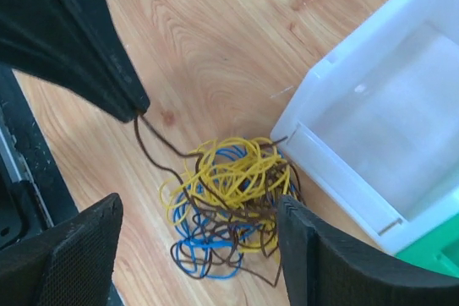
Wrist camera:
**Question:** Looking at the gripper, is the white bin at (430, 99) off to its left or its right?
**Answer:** right

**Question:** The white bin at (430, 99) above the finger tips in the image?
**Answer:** yes

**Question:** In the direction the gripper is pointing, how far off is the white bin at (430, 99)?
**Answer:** ~0.142 m

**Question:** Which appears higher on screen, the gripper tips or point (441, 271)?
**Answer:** the gripper tips

